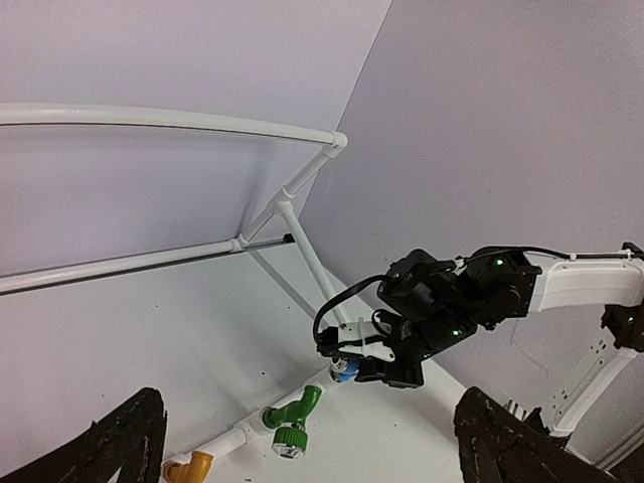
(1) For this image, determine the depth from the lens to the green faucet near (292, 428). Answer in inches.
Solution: around 13.4 in
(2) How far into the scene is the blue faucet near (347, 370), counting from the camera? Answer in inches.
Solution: around 18.3 in
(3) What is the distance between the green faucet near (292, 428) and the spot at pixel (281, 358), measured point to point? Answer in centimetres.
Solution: around 24.2 cm
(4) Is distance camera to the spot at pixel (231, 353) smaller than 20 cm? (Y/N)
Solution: N
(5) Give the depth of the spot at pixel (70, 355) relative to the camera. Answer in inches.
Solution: around 15.7 in
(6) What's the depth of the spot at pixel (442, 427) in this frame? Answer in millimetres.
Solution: around 552 mm
